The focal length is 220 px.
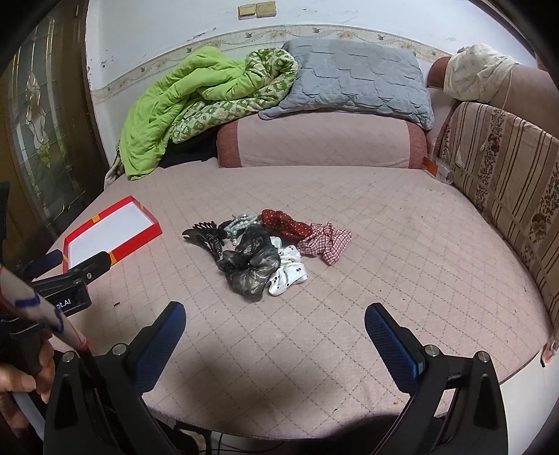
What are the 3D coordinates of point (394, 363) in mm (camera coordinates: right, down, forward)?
(50, 52, 70)

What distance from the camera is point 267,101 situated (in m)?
0.631

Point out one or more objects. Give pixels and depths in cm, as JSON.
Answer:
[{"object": "pink quilted bed", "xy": [401, 266], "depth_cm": 31.0}]

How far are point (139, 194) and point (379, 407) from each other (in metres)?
0.804

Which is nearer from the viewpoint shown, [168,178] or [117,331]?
[117,331]

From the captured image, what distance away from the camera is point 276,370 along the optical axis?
20.8cm

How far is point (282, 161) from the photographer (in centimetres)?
71.2

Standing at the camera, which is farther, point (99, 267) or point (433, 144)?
point (433, 144)

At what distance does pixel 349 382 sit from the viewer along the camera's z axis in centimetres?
18.9

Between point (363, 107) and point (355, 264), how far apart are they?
60.3 cm

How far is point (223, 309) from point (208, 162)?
0.661 metres

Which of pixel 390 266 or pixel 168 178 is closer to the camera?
pixel 390 266

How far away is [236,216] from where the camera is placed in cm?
45.9

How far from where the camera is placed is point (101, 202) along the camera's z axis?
2.040 feet

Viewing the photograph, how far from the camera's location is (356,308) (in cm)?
26.2

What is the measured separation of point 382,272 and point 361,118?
0.590m

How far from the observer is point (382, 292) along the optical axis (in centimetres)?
27.8

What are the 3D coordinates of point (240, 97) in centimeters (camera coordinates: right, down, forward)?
(-12.6, -51.4, 63.9)
